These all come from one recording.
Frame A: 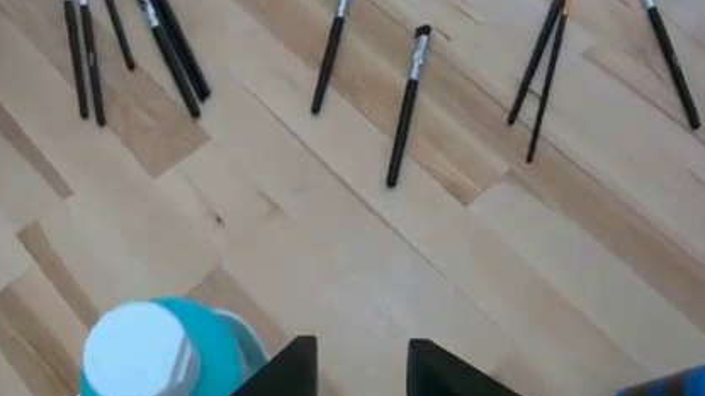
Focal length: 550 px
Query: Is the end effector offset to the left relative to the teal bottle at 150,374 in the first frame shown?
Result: Nope.
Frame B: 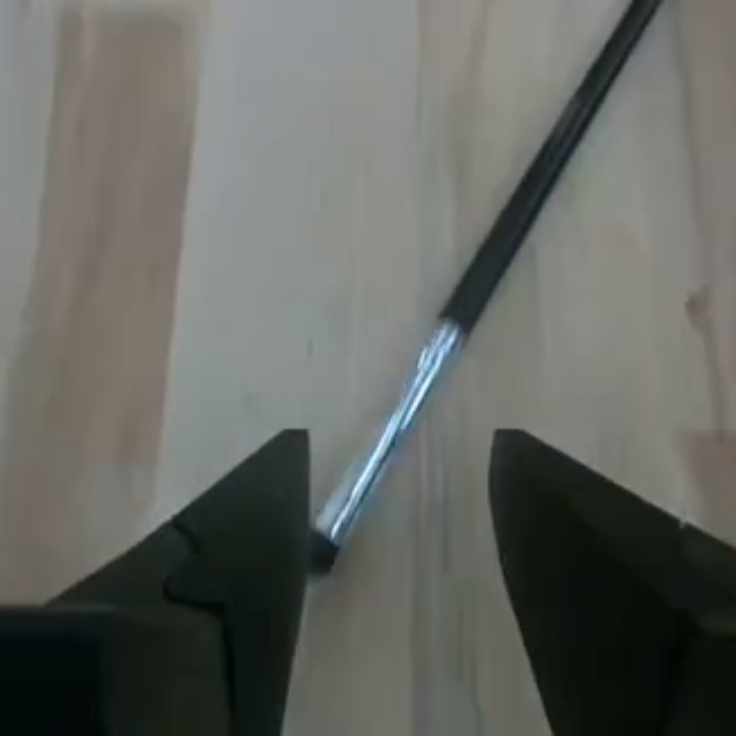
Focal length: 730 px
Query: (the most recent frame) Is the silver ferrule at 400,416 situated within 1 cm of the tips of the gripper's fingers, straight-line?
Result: Nope.
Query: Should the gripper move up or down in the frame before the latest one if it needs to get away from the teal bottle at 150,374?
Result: Up.
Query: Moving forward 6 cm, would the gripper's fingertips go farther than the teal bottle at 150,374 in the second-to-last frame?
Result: Yep.
